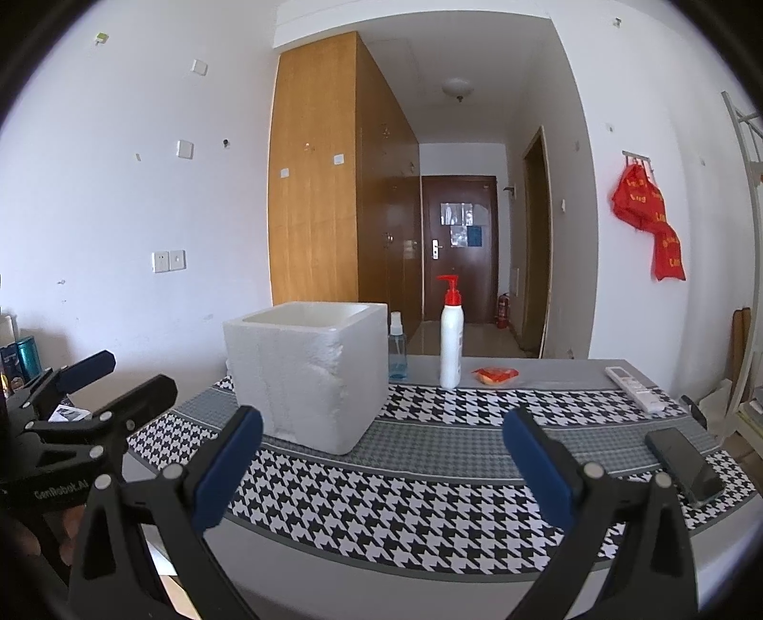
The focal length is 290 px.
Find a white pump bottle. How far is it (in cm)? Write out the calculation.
Location: (451, 344)
Opposite edges: (451, 274), (452, 388)
Size in pixels = sqrt((452 - 451)^2 + (388 - 274)^2) = 114 px
Actual size: about 19.9 cm
Distance = focal length * actual size / size in pixels = 290 * 19.9 / 114 = 50.6 cm
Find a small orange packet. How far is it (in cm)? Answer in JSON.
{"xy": [495, 375], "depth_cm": 49.9}
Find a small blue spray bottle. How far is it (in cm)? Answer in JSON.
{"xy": [397, 348], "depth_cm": 54.5}
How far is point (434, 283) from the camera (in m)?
3.945
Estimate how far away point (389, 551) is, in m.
0.197
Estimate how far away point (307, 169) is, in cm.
149.2
